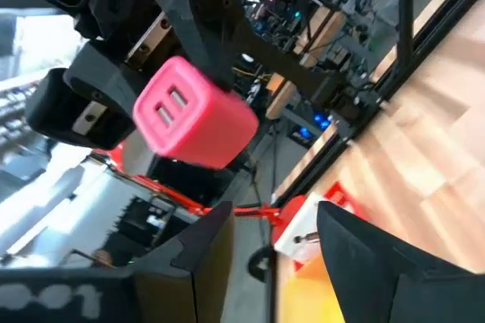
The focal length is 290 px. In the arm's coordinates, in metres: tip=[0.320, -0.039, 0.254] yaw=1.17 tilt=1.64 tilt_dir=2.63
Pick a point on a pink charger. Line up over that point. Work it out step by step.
Pink charger: at (196, 120)
Where the gripper would land: (277, 215)
Offset right in the image ≈ 0.013 m (as if seen from straight overhead; perspective puts the point's pixel left of the landing spot)
Offset up in the image ≈ 0.002 m
Image right, in the arm's axes = (cos(yaw), sin(yaw)) = (cos(1.17), sin(1.17)) = (0.390, 0.921)
Image up, in the arm's axes = (-sin(yaw), cos(yaw)) = (-0.921, 0.390)
Move = offset right × image right + offset up × image up = 0.013 × (0.390, 0.921) + 0.002 × (-0.921, 0.390) = (0.003, 0.013) m
Target = tip + move = (0.320, -0.039) + (0.003, 0.013) = (0.323, -0.026) m
Distance to move = √(0.003² + 0.013²) = 0.013 m
Lined up to begin with (within 0.02 m)? 0.013 < 0.02, so yes
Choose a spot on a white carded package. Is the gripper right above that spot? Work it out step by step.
White carded package: at (301, 250)
Where the gripper would land: (277, 215)
Offset right in the image ≈ -0.128 m (as if seen from straight overhead; perspective puts the point's pixel right of the landing spot)
Offset up in the image ≈ 0.341 m (as if seen from straight overhead; perspective puts the point's pixel below the landing spot)
Image right, in the arm's axes = (cos(yaw), sin(yaw)) = (cos(1.17), sin(1.17)) = (0.390, 0.921)
Image up, in the arm's axes = (-sin(yaw), cos(yaw)) = (-0.921, 0.390)
Move = offset right × image right + offset up × image up = -0.128 × (0.390, 0.921) + 0.341 × (-0.921, 0.390) = (-0.364, 0.015) m
Target = tip + move = (0.320, -0.039) + (-0.364, 0.015) = (-0.044, -0.024) m
Distance to move = √((-0.364)² + 0.015²) = 0.364 m
Lined up (within 0.02 m)? 0.364 ≥ 0.02, so no
